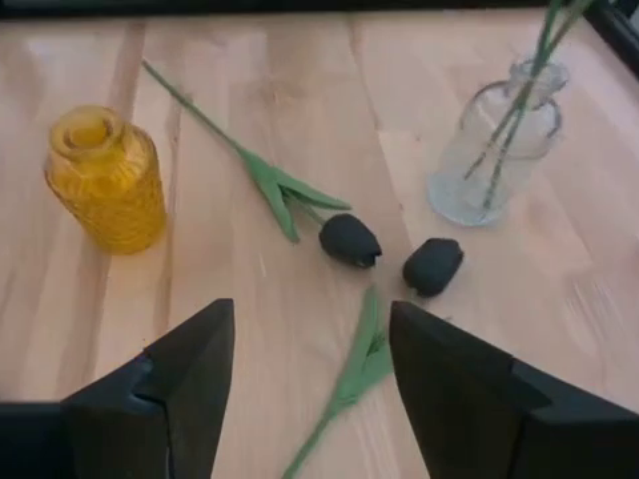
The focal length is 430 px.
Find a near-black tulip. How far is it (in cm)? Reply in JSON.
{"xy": [348, 240], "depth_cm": 30.1}
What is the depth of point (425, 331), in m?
0.086
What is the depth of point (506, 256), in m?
0.333
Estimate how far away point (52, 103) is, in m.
0.420
